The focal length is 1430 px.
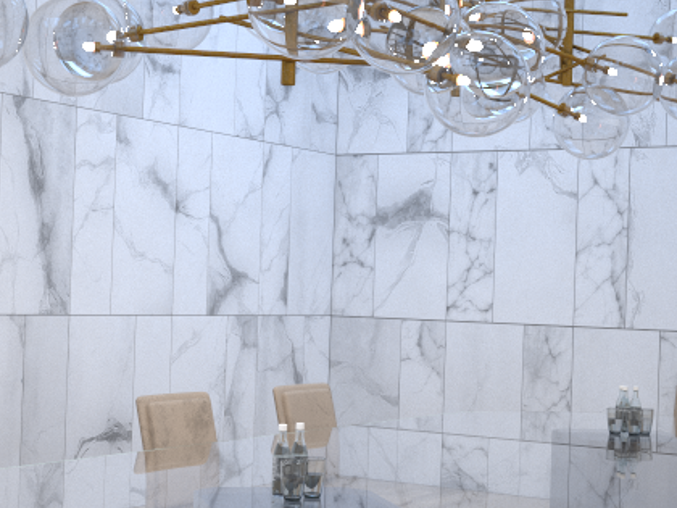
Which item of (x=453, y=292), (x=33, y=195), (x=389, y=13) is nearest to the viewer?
(x=389, y=13)

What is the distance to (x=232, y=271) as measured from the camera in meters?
9.97

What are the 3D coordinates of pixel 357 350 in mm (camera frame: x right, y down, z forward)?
(142, 743, 10966)

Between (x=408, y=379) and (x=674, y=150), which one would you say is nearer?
(x=674, y=150)

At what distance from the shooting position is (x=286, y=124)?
10520 millimetres

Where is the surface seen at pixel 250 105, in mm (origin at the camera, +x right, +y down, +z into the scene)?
(-623, -1050, 10130)

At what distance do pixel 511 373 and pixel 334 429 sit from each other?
418 cm

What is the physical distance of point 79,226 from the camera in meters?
8.61

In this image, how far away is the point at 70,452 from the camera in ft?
28.1

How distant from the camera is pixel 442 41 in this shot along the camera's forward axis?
3577mm

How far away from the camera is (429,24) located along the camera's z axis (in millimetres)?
3534

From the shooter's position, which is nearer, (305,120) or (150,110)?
(150,110)

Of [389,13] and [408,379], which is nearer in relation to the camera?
[389,13]

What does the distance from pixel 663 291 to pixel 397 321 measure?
2070 millimetres

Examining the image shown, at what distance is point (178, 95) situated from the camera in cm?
941

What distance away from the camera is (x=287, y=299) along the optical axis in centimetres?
1057

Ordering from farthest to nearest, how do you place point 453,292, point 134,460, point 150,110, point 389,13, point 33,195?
point 453,292 → point 150,110 → point 33,195 → point 134,460 → point 389,13

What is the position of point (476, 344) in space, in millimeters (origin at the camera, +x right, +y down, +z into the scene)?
(1005, 660, 10447)

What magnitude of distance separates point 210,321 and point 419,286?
1778mm

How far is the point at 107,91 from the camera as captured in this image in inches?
347

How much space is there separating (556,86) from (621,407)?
151 cm

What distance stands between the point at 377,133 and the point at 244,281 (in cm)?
171

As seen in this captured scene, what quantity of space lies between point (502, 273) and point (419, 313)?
2.41 feet
